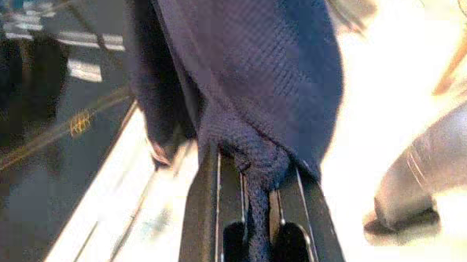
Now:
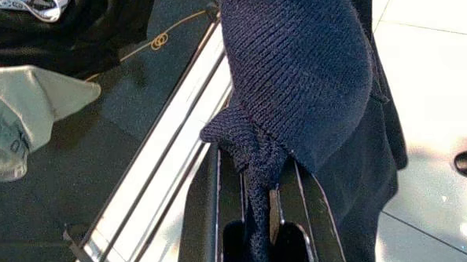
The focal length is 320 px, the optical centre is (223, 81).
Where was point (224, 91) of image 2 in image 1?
[148, 178]
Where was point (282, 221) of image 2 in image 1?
on the gripper
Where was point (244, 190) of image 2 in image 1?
on the gripper
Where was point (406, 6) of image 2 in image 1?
hidden
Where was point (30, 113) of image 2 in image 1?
out of view
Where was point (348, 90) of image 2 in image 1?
on the gripper
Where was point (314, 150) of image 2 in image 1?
on the gripper
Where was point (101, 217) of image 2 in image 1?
out of view
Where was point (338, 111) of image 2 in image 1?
on the gripper
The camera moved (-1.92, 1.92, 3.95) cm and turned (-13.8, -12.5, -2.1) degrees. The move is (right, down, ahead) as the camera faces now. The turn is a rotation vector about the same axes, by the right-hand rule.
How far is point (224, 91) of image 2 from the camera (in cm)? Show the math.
In image 1: (148, 178)
Lens distortion: small
Corrected for the turn = (148, 178) rotated by (13.8, 12.5, 2.1) degrees = (219, 95)
Parallax in x = 219 - 224 = -5 px, too small to triangulate
Depth by eye ≈ 113.2 cm
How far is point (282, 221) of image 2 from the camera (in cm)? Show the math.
In image 1: it moves with the camera, so can't triangulate
Depth by eye ≈ 6.6 cm
